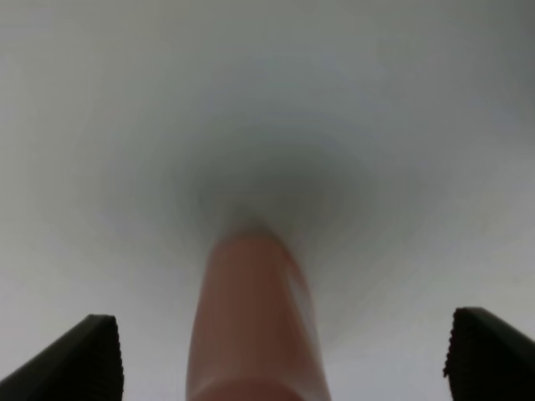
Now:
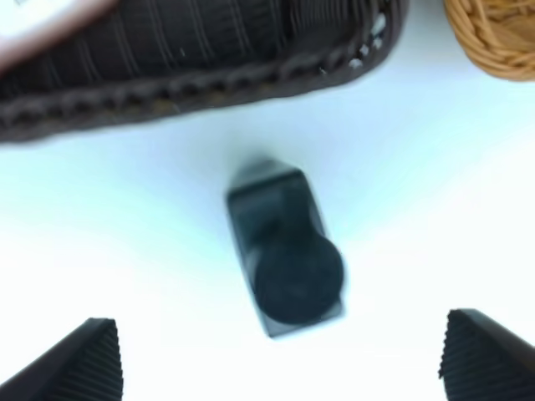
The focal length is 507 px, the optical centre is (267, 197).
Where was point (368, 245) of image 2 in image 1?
out of view
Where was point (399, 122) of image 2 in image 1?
out of view
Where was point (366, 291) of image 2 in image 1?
out of view
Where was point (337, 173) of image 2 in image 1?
out of view
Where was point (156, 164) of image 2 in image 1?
out of view
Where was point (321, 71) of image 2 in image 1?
out of view
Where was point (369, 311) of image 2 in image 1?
out of view
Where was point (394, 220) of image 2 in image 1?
out of view
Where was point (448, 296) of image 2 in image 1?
out of view
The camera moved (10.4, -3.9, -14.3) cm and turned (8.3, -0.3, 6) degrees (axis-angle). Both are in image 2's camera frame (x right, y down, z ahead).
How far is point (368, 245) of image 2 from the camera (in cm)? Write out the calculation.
Same point in image 1: out of view, so can't triangulate
Estimated depth ≈ 31.1 cm
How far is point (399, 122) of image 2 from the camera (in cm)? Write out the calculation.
Same point in image 1: out of view, so can't triangulate
Estimated depth ≈ 30.3 cm
